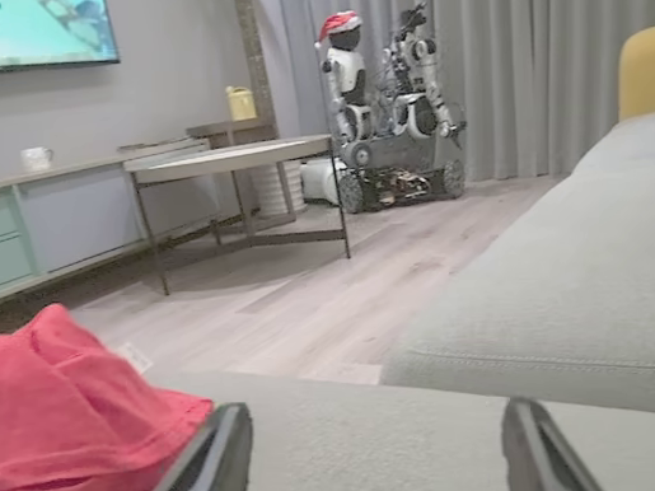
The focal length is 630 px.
farther object (pixel column 532, row 457 | pixel column 64, row 36):
Pixel column 64, row 36.
pixel column 532, row 457 distance from pixel column 593, row 154:
6 feet.
pixel column 272, row 111 to pixel column 19, row 464 straight line:
11 feet.
pixel column 64, row 36 to pixel column 239, row 210 straight line:
3 feet.
pixel column 19, row 464 depth value:
1 foot.
distance to pixel column 272, row 111 minus distance to pixel column 593, row 154:
6 feet.
pixel column 239, row 210 camera distance:
11 feet.
distance camera to pixel column 494, row 50:
12 feet.
